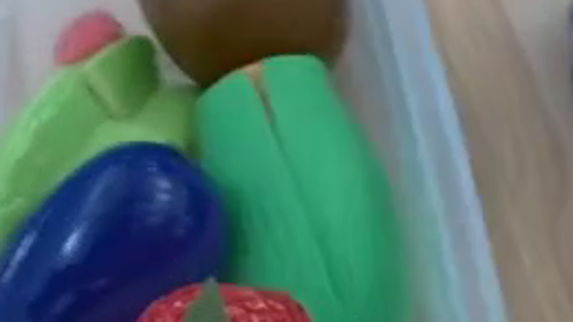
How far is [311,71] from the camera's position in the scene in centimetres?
17.1

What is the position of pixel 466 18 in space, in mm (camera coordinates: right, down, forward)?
(51, -41, 231)

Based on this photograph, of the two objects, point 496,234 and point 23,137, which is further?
point 496,234

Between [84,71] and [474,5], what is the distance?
121 mm

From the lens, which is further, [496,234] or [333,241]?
[496,234]

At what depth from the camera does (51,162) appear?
0.162 meters

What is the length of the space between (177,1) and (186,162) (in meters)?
0.044

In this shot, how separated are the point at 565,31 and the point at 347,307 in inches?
4.65

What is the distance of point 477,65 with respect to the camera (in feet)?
0.734

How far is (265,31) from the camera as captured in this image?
0.174 m

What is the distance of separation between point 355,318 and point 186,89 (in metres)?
0.072

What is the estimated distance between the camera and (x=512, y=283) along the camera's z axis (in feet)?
0.635

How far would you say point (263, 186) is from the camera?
6.23 inches

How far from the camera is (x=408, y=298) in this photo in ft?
0.525

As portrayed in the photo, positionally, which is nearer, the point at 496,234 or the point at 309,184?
the point at 309,184

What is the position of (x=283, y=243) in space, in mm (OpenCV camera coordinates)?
(-1, 18, 154)

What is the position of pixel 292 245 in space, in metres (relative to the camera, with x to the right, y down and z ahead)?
(0.001, 0.018, 0.153)

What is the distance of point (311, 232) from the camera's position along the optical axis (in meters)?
0.154

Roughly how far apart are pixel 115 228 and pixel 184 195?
16mm

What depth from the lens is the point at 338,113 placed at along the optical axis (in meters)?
0.169

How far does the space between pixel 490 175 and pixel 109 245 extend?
0.115m
